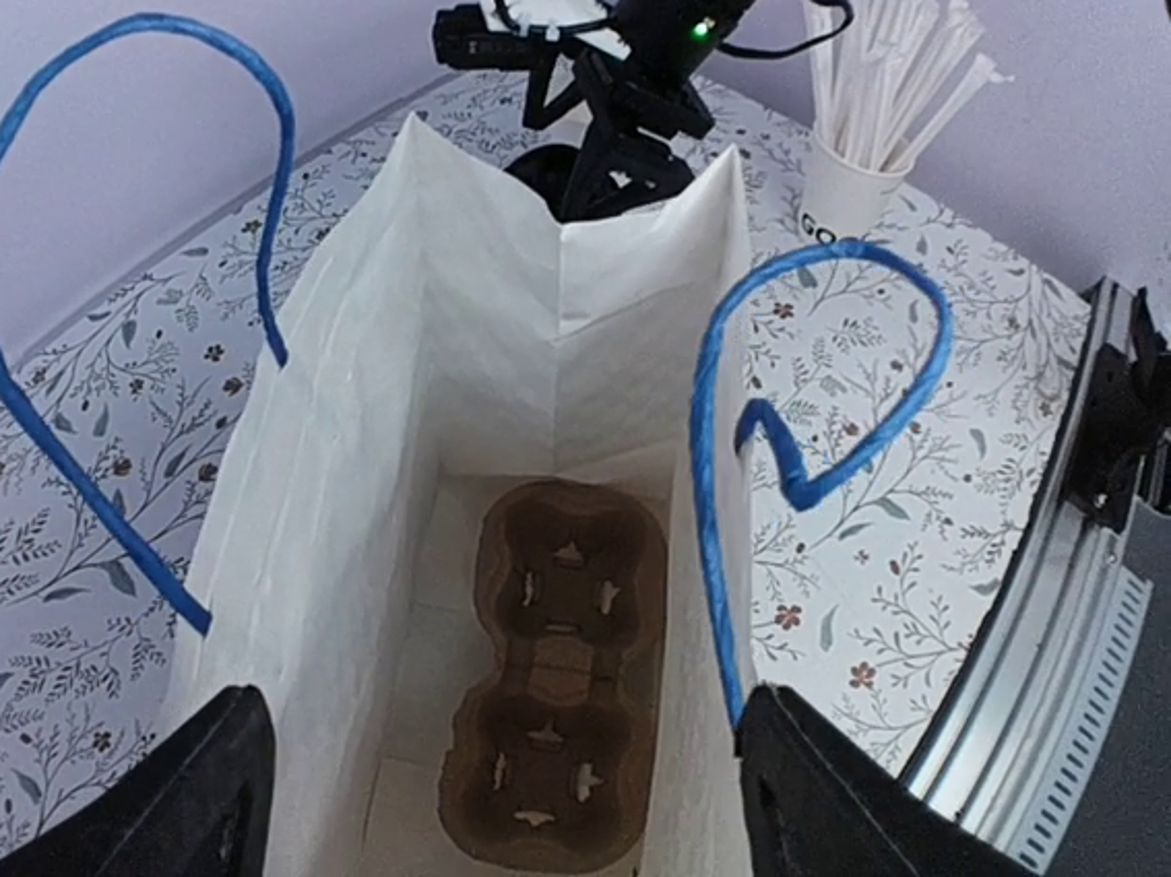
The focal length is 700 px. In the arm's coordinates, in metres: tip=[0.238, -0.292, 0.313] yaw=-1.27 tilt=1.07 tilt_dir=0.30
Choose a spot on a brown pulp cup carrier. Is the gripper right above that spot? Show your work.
Brown pulp cup carrier: at (548, 762)
Where the gripper would land: (511, 792)
Gap right in the image: about 0.021 m
Gap up in the image: about 0.018 m
Image right, in the arm's axes = (cos(yaw), sin(yaw)) = (cos(-1.27), sin(-1.27)) = (0.296, -0.955)
Image up, in the arm's axes = (-sin(yaw), cos(yaw)) = (0.955, 0.296)
Move = gap right * image right + gap up * image up = 0.021 * (0.296, -0.955) + 0.018 * (0.955, 0.296) = (0.023, -0.015) m
Target = tip + move = (0.238, -0.292) + (0.023, -0.015) = (0.261, -0.307) m
Distance to move = sqrt(0.023^2 + (-0.015)^2) = 0.027 m
Lined up (within 0.02 m)? 0.027 >= 0.02, so no
